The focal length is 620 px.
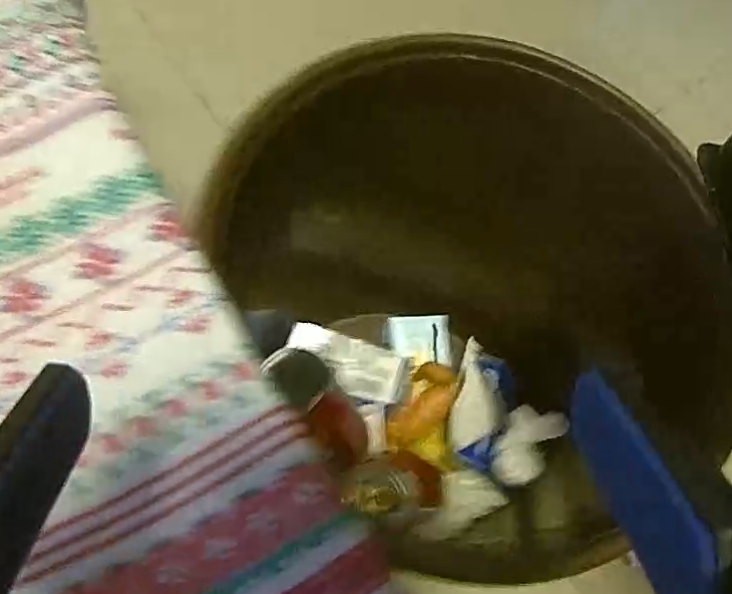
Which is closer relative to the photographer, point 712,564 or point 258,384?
point 712,564

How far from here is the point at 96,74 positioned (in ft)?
0.75

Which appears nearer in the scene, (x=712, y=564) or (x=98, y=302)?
(x=712, y=564)

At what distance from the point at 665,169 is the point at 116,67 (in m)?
0.60

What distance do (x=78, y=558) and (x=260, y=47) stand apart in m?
0.65

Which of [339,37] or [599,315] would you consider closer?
[599,315]

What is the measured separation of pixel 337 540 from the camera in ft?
0.54

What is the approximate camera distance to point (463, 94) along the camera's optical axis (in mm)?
319

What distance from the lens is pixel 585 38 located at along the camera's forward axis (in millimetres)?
776

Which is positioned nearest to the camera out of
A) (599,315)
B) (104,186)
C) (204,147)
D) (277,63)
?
(104,186)

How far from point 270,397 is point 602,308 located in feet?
0.87

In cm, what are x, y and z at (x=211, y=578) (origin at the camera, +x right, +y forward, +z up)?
(-4.1, 15.3, -7.9)

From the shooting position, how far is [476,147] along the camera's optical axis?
352 mm

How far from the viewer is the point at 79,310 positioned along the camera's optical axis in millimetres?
181

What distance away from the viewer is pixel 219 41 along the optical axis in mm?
671

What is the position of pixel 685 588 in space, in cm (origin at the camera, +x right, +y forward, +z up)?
(4.5, 7.2, -4.3)

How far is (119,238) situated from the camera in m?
0.20

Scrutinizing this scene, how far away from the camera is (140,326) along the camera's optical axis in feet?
0.60

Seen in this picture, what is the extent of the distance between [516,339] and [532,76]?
0.748 feet

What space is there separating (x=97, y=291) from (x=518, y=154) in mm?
258

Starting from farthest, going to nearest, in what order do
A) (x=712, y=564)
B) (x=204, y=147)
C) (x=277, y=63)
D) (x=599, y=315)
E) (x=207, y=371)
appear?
1. (x=277, y=63)
2. (x=204, y=147)
3. (x=599, y=315)
4. (x=207, y=371)
5. (x=712, y=564)

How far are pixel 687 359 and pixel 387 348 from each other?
0.26 meters

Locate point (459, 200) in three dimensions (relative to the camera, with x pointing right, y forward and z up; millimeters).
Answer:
(61, 393, 62)
